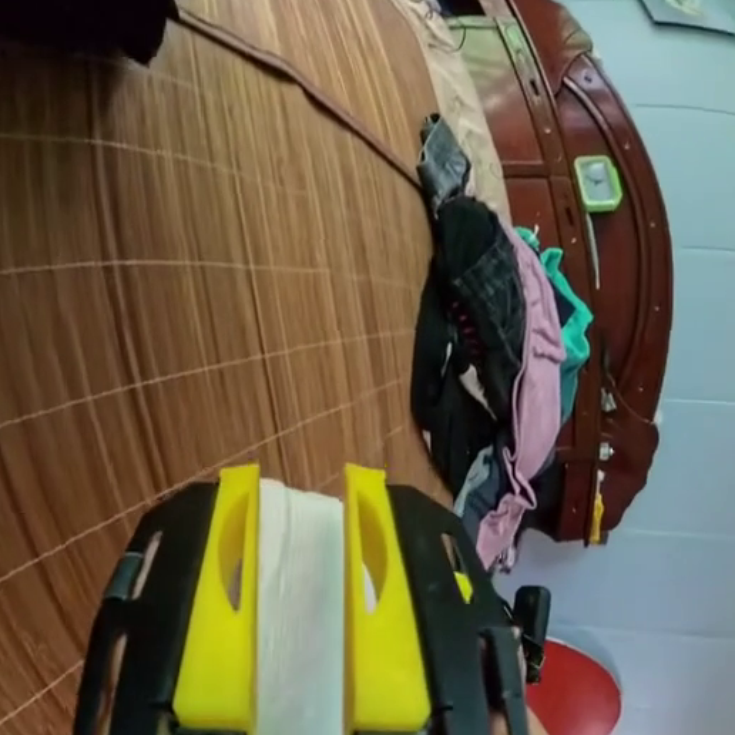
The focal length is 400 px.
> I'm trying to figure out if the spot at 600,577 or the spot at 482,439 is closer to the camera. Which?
spot at 482,439
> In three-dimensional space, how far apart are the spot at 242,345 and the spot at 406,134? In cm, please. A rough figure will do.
55
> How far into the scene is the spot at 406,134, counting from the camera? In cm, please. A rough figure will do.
63
